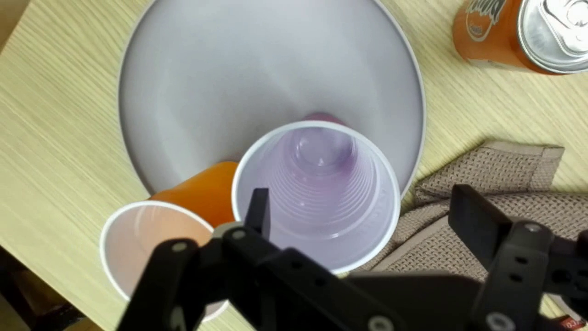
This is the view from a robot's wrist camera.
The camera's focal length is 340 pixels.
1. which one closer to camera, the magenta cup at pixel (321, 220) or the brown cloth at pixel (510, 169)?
The magenta cup.
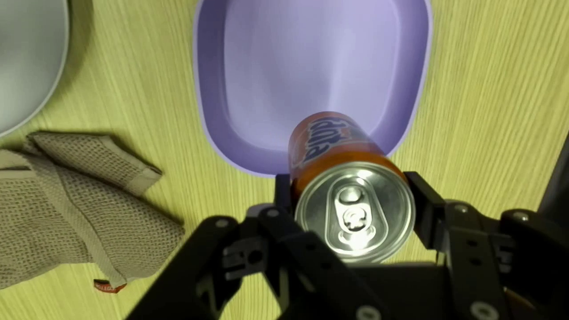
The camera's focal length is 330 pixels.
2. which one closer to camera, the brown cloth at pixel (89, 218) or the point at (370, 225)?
The point at (370, 225).
